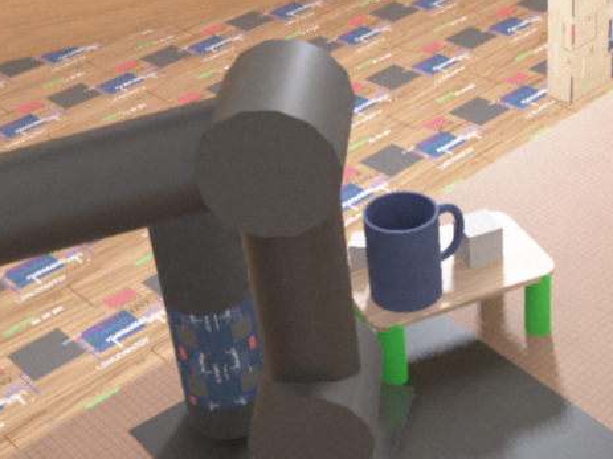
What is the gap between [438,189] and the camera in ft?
9.05

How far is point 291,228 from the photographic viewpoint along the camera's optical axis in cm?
72.9

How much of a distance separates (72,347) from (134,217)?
5.694ft

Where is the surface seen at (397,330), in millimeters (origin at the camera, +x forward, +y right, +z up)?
(1126, 91, -100)

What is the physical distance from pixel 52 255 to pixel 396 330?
5.640ft

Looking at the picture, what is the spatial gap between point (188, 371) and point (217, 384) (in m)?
0.03

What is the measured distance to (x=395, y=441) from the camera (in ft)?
3.57

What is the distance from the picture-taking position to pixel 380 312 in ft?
3.74

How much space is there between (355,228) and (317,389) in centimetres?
185.0

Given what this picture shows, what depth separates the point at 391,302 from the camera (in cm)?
113.1

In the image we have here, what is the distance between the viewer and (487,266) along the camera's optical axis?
1183 millimetres

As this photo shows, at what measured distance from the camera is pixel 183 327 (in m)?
1.06

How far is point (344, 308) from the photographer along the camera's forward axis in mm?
806

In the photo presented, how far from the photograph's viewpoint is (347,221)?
2.69 metres

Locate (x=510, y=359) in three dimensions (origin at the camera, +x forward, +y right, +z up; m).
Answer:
(1.179, 0.213, -0.135)

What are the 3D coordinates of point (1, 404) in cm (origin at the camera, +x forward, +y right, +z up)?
(228.3, -59.8, -34.3)
